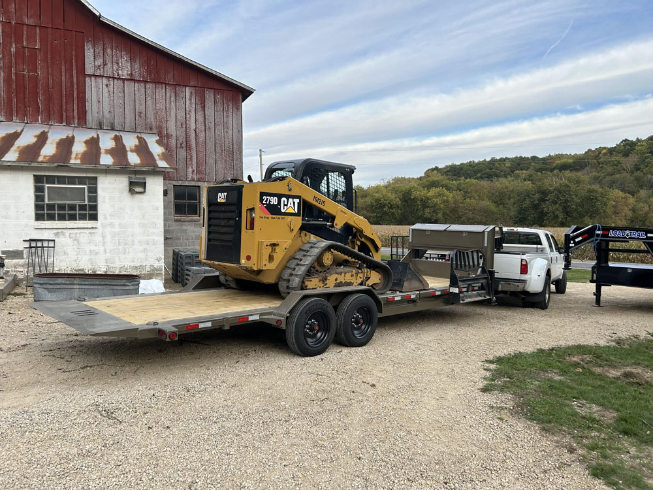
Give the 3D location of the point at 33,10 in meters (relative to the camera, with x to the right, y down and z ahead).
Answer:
(-8.53, -6.83, 14.53)

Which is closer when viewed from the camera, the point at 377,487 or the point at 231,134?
the point at 377,487

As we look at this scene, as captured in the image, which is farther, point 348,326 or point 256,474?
point 348,326

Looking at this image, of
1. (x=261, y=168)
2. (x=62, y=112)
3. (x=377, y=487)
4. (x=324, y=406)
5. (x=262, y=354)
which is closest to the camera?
(x=377, y=487)

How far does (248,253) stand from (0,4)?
12948 mm

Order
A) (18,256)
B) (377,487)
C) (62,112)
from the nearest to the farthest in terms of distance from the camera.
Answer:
1. (377,487)
2. (18,256)
3. (62,112)

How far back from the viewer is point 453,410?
510 cm

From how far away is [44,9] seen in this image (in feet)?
48.0

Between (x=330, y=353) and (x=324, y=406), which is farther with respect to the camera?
(x=330, y=353)

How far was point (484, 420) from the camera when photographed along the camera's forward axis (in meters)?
4.86

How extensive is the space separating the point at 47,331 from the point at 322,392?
5108 mm

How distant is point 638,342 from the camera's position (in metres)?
8.18

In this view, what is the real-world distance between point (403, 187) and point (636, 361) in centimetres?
6548

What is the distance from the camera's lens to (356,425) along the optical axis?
4.68 m

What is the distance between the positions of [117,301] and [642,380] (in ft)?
23.4

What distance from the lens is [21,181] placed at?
1219 centimetres

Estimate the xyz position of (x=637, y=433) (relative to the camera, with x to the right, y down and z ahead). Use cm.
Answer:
(288, 174, 462)

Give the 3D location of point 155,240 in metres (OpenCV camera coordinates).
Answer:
(-4.64, -0.13, 13.52)

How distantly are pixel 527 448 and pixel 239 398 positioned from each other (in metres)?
2.83

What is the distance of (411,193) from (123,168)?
58915mm

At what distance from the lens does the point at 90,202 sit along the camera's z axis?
42.3ft

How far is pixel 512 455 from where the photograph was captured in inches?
165

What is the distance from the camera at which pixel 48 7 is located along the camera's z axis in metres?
14.7
